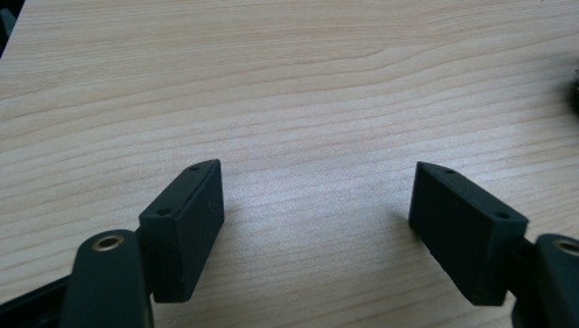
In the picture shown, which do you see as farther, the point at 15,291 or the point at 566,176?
the point at 566,176

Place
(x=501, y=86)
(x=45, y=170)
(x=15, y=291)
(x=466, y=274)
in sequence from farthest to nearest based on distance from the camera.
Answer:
(x=501, y=86), (x=45, y=170), (x=15, y=291), (x=466, y=274)

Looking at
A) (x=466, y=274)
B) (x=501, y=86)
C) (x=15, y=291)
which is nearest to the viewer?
(x=466, y=274)

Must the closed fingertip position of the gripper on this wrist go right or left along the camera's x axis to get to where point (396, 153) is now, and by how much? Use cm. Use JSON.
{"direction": "right", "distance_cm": 3.4}

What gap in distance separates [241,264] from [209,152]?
0.155ft

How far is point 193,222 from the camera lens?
0.069m

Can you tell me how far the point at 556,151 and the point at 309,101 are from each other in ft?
0.348

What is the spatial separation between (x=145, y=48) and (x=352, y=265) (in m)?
0.142

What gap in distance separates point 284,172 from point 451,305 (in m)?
0.072

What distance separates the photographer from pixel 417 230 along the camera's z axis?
101mm

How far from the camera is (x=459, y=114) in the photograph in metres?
0.132

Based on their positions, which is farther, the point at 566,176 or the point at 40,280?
the point at 566,176

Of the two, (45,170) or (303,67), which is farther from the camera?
(303,67)

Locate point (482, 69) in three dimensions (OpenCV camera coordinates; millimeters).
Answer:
(97, -47, 146)

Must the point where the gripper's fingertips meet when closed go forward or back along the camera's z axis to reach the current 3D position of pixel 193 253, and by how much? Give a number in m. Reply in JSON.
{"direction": "back", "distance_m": 0.043}

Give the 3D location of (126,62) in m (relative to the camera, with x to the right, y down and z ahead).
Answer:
(-0.080, -0.050, 0.145)

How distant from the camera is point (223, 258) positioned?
101 mm

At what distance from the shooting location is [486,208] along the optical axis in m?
0.066

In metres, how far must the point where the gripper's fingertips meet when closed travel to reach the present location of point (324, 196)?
0.006

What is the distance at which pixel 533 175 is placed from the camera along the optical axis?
0.117 metres

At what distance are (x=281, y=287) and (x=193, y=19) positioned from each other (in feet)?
0.477

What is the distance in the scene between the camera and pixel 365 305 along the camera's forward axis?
9.4 cm

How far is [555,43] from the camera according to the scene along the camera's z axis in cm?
15.5

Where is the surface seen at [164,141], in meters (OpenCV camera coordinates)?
(-0.052, -0.009, 0.124)

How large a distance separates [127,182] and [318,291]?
82 millimetres

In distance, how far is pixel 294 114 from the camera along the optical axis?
0.132 m

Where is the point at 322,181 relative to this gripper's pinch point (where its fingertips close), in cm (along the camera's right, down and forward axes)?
(0.3, 0.0, 0.3)
